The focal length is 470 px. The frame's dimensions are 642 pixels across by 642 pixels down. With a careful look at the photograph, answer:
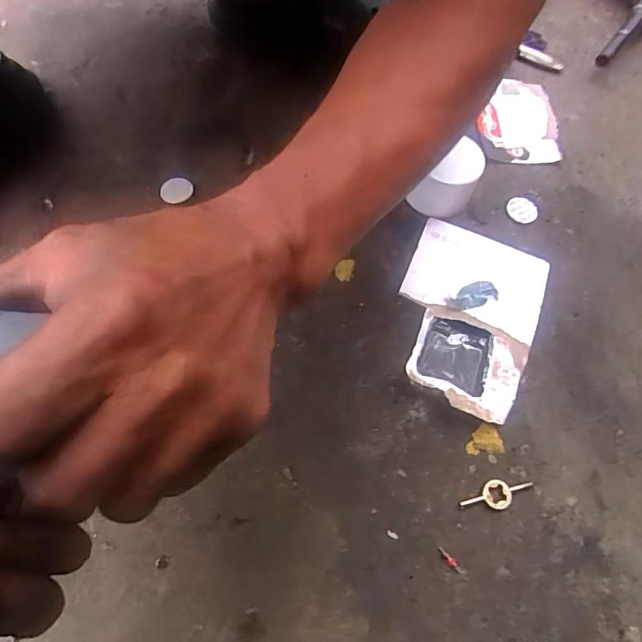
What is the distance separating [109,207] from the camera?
0.410 metres

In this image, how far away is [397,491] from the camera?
1.022 ft

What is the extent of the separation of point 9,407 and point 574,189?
0.476 meters

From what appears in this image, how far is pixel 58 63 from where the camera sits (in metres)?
0.471

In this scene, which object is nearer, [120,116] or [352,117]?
[352,117]

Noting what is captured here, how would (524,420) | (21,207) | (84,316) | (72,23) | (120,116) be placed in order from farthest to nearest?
(72,23), (120,116), (21,207), (524,420), (84,316)

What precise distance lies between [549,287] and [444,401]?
144mm

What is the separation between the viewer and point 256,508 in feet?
0.992

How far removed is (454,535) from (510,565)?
0.121 feet

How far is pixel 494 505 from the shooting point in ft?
1.001

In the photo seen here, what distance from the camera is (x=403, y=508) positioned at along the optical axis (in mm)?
308

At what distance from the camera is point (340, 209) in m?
0.205

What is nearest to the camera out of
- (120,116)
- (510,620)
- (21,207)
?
(510,620)

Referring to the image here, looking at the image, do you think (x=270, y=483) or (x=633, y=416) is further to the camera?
(x=633, y=416)

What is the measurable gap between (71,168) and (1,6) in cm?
26.8

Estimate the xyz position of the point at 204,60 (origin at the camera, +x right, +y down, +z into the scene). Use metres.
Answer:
(-0.119, -0.267, 0.484)

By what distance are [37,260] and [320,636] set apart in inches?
9.89

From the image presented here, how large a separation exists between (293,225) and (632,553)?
301 mm

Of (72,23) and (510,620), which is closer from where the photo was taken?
(510,620)

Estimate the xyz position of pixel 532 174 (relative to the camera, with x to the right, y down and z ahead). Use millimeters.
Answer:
(199, -138, 445)

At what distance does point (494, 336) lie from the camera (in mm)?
354

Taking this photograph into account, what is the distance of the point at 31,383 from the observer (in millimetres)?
117

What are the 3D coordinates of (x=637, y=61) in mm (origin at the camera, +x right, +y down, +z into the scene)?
(350, -287, 524)
